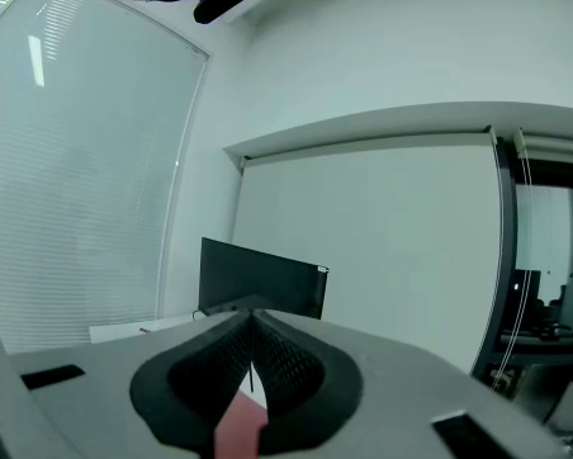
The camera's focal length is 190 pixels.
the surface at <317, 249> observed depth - 91 cm
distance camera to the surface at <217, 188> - 114 cm
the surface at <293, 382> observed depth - 8 cm
